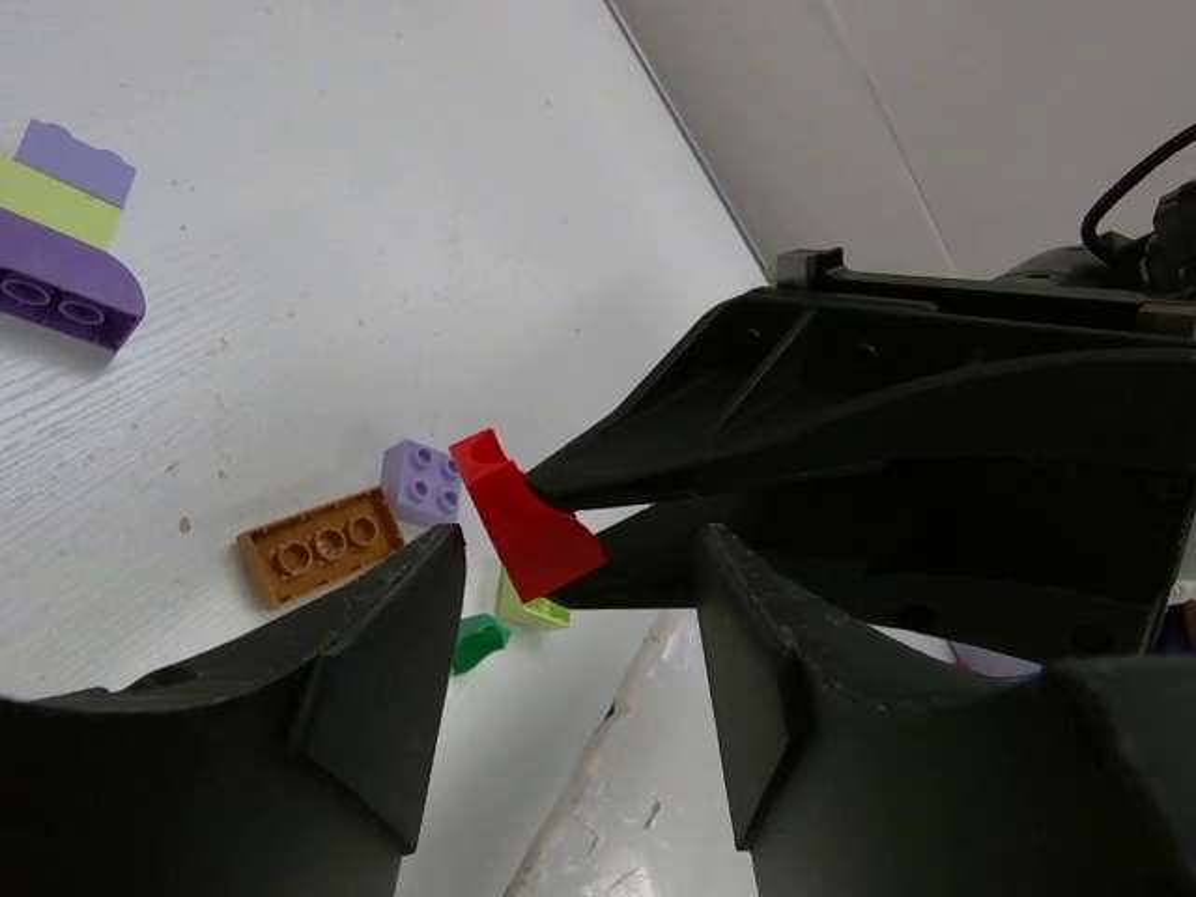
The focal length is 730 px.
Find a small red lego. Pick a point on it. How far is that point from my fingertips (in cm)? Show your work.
Where the fingertips would meet: pixel (574, 538), depth ≈ 14.9 cm
Small red lego: pixel (546, 550), depth ≈ 14.7 cm
Ahead = object depth - fingertip depth = 14.7 - 14.9 = -0.2 cm
Right of the fingertips ≈ -0.6 cm
Down from the fingertips ≈ 0.2 cm
Total distance = √(ahead² + right² + down²) = √((-0.2)² + (-0.6)² + 0.2²) = 0.7 cm
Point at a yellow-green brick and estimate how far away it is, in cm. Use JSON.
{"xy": [30, 195], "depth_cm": 23.6}
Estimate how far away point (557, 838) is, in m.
0.34
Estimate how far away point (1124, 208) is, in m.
0.61
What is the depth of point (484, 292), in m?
0.42
